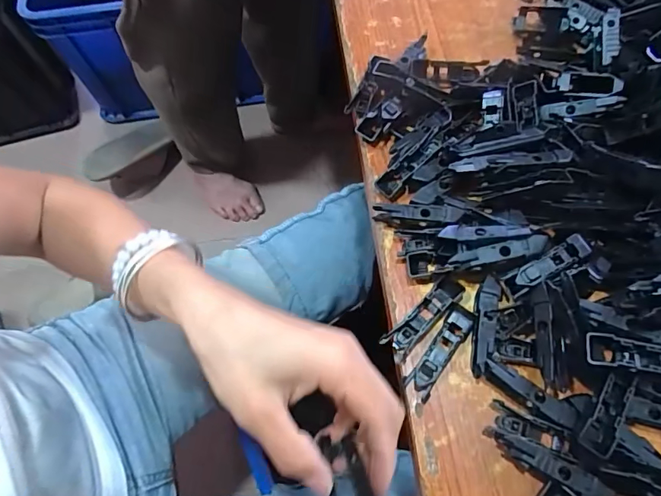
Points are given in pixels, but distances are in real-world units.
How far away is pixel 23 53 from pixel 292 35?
1.901 feet

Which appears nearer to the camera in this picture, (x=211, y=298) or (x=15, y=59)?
(x=211, y=298)

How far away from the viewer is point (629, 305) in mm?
271

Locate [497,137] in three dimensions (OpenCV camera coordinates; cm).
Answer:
(12.4, -8.2, 33.1)

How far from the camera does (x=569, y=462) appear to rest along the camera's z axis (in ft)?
0.856

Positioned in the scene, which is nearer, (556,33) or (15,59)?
(556,33)

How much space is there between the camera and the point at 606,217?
0.303 metres

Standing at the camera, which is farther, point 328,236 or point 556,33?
point 328,236

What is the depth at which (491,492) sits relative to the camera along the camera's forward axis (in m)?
0.272

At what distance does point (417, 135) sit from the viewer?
35.6cm

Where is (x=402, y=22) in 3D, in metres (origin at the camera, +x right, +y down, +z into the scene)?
(0.070, -0.216, 0.434)

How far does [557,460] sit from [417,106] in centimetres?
27.2

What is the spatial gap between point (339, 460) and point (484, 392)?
0.108 meters

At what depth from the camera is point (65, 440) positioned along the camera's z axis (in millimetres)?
317

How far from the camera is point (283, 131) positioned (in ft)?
3.495

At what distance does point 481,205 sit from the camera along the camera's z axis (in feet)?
1.067

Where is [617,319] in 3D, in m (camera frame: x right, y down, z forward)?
(0.180, 0.045, 0.276)

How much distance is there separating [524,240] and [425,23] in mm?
251

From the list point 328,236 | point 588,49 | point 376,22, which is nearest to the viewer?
point 588,49

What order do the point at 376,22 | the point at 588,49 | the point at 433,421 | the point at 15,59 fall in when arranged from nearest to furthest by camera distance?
the point at 433,421 < the point at 588,49 < the point at 376,22 < the point at 15,59

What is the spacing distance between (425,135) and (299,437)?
0.241 metres

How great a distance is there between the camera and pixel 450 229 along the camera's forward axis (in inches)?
12.22

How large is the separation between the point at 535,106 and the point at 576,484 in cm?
26.7
